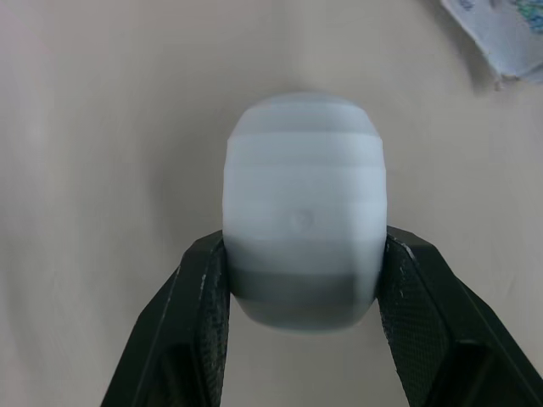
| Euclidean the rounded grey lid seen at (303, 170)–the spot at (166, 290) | 4.0 centimetres |
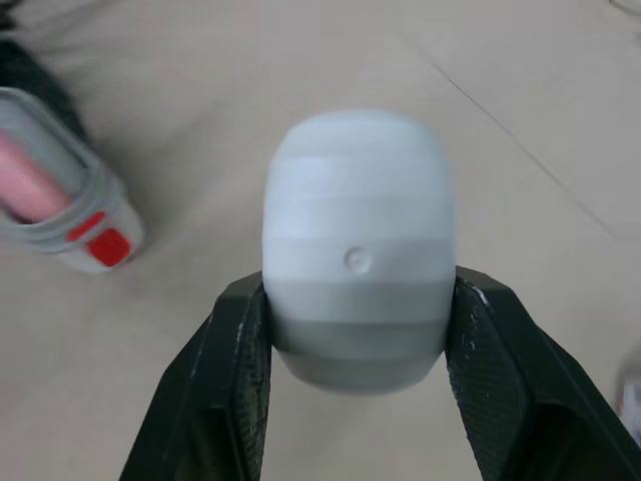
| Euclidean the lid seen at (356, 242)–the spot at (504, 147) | 27.0 centimetres |
